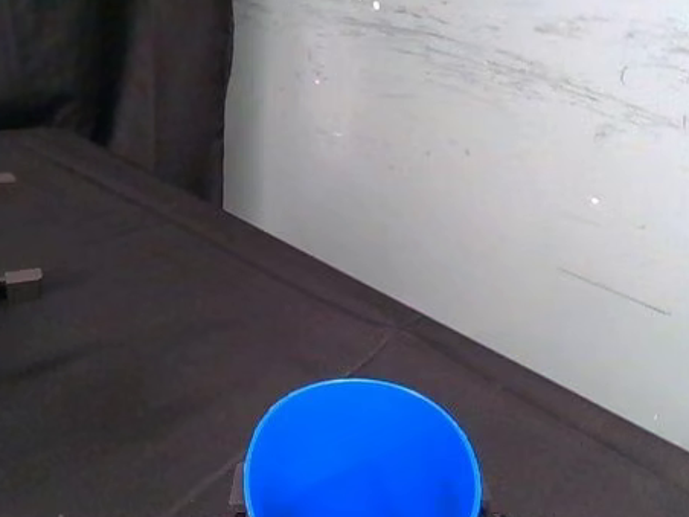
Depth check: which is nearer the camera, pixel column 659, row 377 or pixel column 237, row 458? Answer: Pixel column 237, row 458 is in front.
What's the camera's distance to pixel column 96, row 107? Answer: Close to 0.800m.
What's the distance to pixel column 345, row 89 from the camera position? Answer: It's roughly 0.812m from the lens.
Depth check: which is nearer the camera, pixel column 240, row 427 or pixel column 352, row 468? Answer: Pixel column 352, row 468 is closer.
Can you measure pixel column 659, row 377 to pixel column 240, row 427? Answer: Close to 0.496m.
